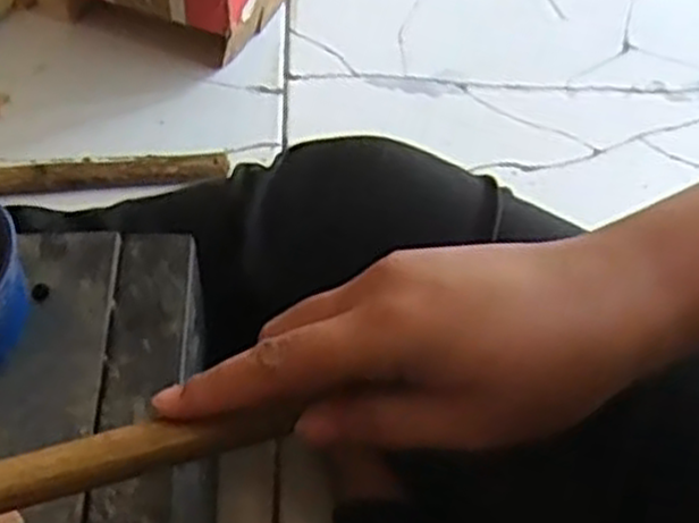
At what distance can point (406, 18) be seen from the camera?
77.7cm

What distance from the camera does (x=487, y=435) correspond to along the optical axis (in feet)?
0.912

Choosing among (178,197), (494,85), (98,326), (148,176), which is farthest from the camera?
(494,85)

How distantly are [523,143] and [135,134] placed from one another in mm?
303

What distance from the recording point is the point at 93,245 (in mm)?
388

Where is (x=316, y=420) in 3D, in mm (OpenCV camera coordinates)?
(-11, 50, 287)

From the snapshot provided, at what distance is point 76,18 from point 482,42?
0.344m

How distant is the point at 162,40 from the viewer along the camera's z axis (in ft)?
2.409

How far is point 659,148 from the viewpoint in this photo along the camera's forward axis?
0.712 m

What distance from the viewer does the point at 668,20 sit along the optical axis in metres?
0.786

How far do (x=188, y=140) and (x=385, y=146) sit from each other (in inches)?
10.30

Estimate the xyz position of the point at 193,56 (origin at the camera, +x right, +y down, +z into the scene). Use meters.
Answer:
(-0.131, -0.172, 0.737)

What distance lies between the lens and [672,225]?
0.304 metres

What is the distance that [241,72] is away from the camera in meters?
0.732

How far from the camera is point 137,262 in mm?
384

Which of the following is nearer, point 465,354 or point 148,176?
point 465,354

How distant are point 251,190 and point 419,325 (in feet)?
0.765

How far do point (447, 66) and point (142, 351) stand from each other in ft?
1.488

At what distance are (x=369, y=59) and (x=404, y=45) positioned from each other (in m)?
0.035

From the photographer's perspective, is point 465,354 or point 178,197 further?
point 178,197

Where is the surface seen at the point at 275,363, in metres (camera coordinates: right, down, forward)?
(-0.023, 0.030, 0.269)

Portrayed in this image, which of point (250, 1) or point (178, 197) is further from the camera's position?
point (250, 1)

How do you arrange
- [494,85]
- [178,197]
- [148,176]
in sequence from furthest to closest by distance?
[494,85] > [148,176] > [178,197]
